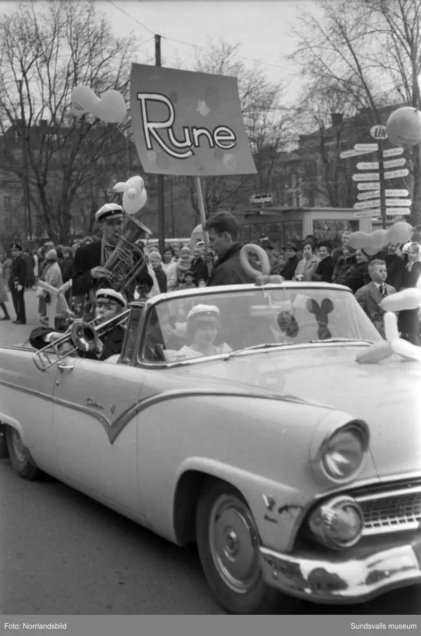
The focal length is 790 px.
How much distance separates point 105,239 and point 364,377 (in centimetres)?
307

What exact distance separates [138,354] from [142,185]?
3260mm

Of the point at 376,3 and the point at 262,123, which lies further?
the point at 262,123

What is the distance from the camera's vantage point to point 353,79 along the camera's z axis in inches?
796

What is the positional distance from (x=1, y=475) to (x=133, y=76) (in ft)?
12.0

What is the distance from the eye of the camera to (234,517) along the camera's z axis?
10.0 feet

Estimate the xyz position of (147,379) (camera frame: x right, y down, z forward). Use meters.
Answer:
(-0.30, 0.29, 3.73)

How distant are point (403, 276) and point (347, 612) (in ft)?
18.5

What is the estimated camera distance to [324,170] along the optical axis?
99.6ft

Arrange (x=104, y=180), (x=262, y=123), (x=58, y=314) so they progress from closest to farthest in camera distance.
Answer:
(x=58, y=314) → (x=262, y=123) → (x=104, y=180)

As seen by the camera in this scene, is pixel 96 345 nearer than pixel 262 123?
Yes

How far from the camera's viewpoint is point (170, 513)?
3.42 meters

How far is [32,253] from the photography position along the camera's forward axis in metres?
27.3

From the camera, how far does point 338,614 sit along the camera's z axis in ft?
10.1

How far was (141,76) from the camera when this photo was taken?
23.2 feet

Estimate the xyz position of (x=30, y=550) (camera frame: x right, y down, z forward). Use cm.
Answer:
(-92, 118, 403)

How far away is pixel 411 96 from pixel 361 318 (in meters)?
13.6

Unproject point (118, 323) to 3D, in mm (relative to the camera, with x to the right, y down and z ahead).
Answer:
(-541, 33, 4660)

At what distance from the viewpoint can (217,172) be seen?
6762mm

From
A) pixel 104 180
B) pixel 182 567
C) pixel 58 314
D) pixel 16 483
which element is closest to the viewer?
pixel 182 567

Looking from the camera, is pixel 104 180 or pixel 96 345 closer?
pixel 96 345

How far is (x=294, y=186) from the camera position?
31.2m

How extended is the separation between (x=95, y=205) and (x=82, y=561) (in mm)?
24089
